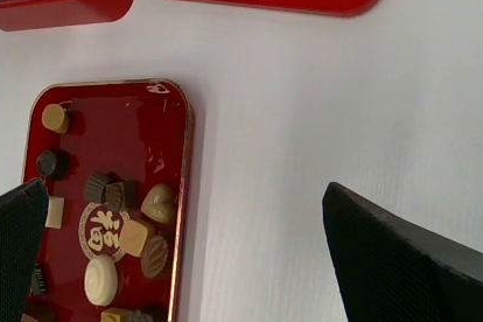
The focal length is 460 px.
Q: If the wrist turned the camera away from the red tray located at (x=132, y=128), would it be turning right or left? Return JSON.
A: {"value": "right"}
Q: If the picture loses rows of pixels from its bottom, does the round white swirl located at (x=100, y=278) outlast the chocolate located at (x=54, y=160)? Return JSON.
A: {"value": "no"}
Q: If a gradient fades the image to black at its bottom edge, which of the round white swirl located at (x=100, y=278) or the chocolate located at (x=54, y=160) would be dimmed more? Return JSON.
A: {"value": "the round white swirl"}
